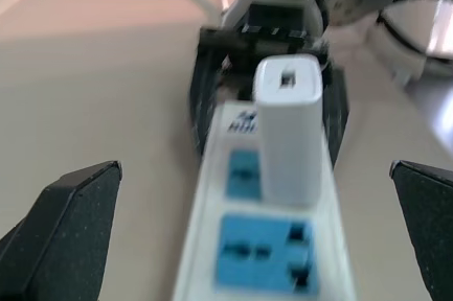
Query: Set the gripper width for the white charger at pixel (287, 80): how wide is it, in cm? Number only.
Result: 2.3
